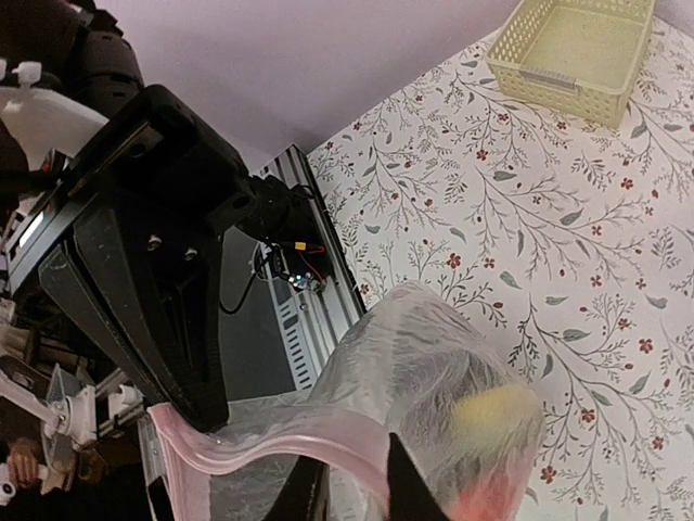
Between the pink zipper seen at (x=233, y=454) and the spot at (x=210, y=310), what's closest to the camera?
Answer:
It's the pink zipper seen at (x=233, y=454).
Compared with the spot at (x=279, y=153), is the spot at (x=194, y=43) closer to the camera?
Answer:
Yes
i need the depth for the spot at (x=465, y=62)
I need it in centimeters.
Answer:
Estimated at 57.3 cm.
